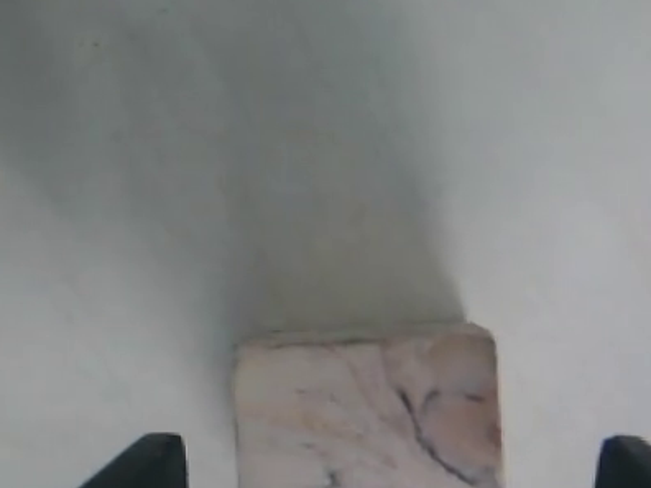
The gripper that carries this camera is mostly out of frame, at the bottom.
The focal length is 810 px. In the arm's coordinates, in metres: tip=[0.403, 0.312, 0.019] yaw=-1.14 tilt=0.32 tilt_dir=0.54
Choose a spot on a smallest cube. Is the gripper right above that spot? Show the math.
Smallest cube: pixel (370, 464)
Going straight down, the gripper lands at: (385, 483)
Gap right in the picture ≈ -0.002 m
Gap up in the picture ≈ 0.003 m
Picture right, in the arm's axes = (cos(yaw), sin(yaw)) = (cos(-1.14), sin(-1.14)) = (0.418, -0.909)
Picture up, in the arm's axes = (-sin(yaw), cos(yaw)) = (0.909, 0.418)
Move = gap right × picture right + gap up × picture up = -0.002 × (0.418, -0.909) + 0.003 × (0.909, 0.418) = (0.002, 0.003) m
Goal = tip + move = (0.403, 0.312) + (0.002, 0.003) = (0.405, 0.315) m
Distance to move = √(0.002² + 0.003²) = 0.004 m
Lined up (within 0.02 m)? 0.004 < 0.02, so yes
